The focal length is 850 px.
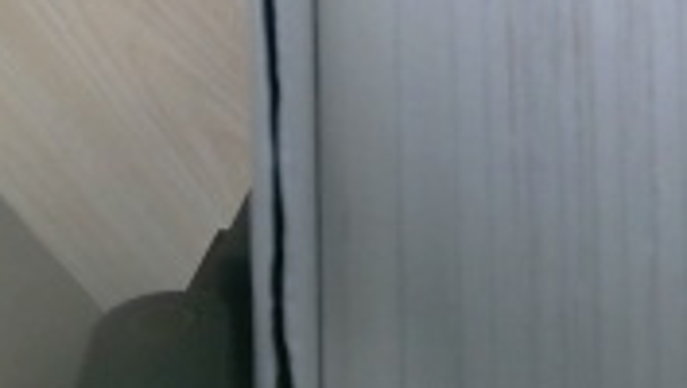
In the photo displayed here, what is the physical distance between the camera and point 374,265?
0.07m

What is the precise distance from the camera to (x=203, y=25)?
29.8 cm

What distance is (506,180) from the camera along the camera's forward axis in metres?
0.06

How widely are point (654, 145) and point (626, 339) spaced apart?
1.5 centimetres

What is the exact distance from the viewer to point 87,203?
30.7 centimetres

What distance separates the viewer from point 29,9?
0.31m

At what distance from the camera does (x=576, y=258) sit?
0.208 feet

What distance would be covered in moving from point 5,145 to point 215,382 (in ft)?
0.87

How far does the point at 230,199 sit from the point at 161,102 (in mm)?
42

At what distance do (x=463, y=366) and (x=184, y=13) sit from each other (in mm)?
253

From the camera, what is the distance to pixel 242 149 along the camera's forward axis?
11.74 inches

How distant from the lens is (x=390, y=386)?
6.8cm

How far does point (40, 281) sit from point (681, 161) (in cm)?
37.7

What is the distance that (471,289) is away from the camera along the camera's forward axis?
0.07 metres

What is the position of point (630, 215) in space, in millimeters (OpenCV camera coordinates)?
(22, 2, 62)

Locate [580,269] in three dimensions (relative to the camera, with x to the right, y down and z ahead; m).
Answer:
(0.018, 0.006, 0.064)

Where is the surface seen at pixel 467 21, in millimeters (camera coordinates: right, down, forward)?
(10, -13, 63)
